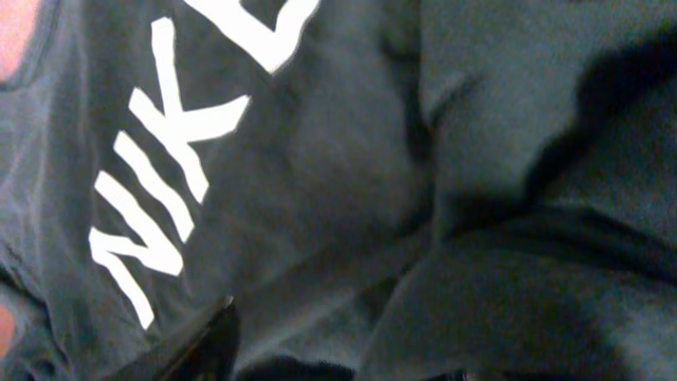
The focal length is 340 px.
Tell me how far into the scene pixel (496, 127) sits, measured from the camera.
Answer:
~10.2 cm
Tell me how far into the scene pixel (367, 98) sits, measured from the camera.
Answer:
~13.2 cm
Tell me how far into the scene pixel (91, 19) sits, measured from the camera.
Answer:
~21.1 cm
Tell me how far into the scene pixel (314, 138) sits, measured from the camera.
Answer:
~14.7 cm
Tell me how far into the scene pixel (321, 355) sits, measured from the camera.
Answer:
~16.0 cm
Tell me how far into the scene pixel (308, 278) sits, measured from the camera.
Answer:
~15.9 cm
